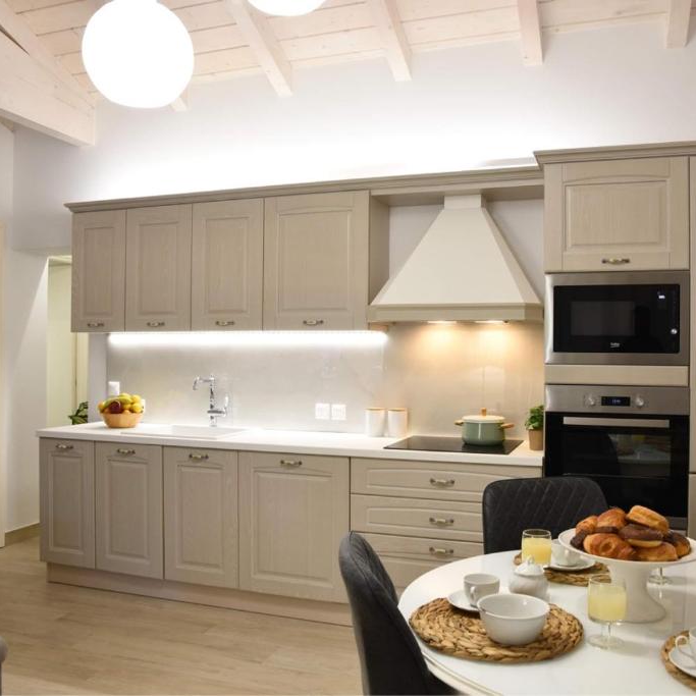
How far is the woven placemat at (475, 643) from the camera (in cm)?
150.2
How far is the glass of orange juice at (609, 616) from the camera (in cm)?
145.7
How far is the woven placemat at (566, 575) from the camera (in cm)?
194.7
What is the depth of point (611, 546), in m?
1.52
